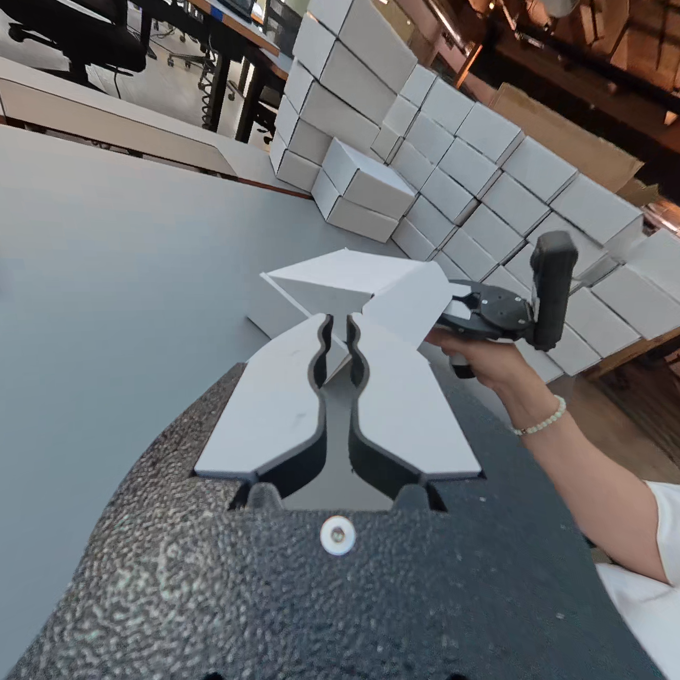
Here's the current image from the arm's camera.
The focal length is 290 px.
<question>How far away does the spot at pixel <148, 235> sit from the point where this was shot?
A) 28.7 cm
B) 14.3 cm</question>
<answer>A) 28.7 cm</answer>
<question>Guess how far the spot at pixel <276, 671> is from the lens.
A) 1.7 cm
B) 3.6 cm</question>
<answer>B) 3.6 cm</answer>
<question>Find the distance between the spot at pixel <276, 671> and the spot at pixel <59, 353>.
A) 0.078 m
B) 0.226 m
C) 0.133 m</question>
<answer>B) 0.226 m</answer>
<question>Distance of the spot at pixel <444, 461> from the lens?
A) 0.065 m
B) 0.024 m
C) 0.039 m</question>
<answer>A) 0.065 m</answer>
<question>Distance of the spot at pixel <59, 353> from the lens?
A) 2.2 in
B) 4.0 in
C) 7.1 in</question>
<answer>C) 7.1 in</answer>
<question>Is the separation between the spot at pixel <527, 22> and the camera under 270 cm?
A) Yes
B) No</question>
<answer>B) No</answer>
